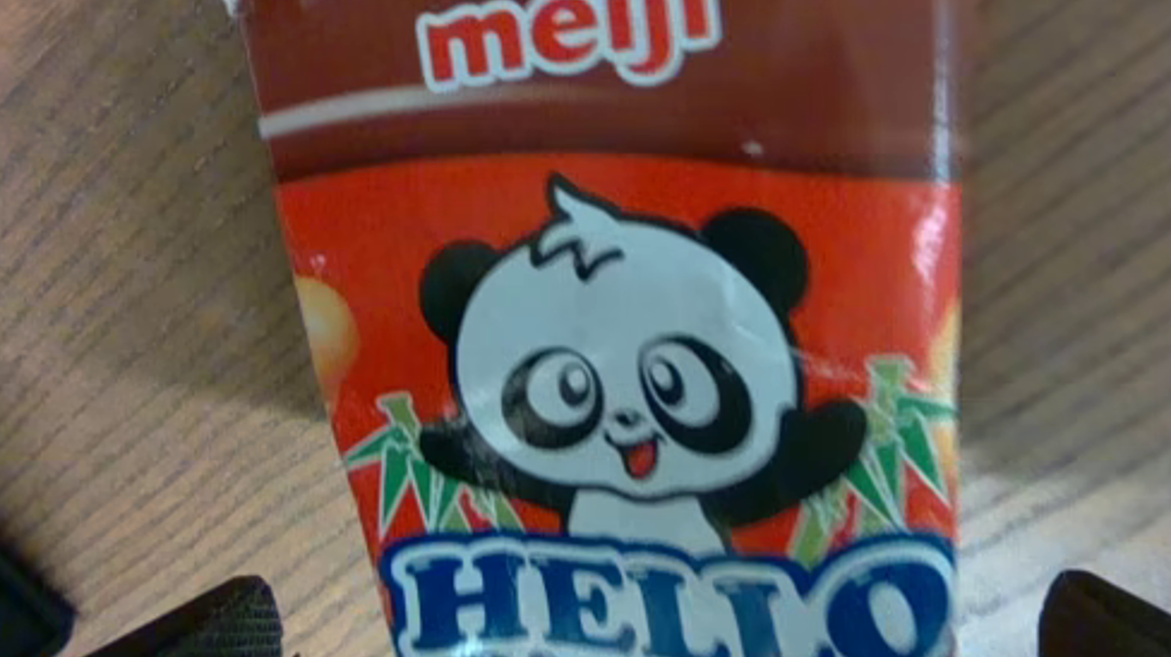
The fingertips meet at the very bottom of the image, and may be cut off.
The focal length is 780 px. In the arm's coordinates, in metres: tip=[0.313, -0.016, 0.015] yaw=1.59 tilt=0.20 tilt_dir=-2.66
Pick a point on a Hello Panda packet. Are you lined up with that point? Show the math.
Hello Panda packet: at (610, 125)
Spot straight below the gripper: (646, 636)
Gap right in the picture ≈ -0.001 m
Gap up in the picture ≈ 0.059 m
Picture right, in the arm's axes = (cos(yaw), sin(yaw)) = (cos(1.59), sin(1.59)) = (-0.019, 1.000)
Picture up, in the arm's axes = (-sin(yaw), cos(yaw)) = (-1.000, -0.019)
Move = gap right · picture right + gap up · picture up = -0.001 · (-0.019, 1.000) + 0.059 · (-1.000, -0.019) = (-0.059, -0.002) m
New position = tip + move = (0.313, -0.016) + (-0.059, -0.002) = (0.254, -0.018) m
Length of the move = √((-0.059)² + (-0.002)²) = 0.059 m
Lined up (within 0.02 m)? 0.059 ≥ 0.02, so no
